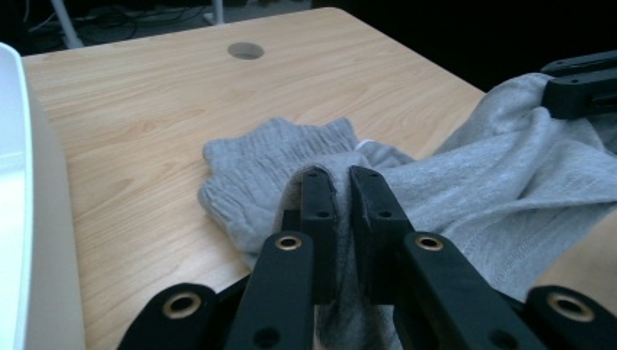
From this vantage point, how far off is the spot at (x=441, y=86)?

45.3 cm

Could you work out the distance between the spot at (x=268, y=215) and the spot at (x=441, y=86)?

35.6 cm

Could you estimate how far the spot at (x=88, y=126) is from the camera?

29.9 cm

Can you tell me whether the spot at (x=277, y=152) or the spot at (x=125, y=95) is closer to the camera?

The spot at (x=277, y=152)

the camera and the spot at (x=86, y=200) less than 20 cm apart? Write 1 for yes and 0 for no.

0

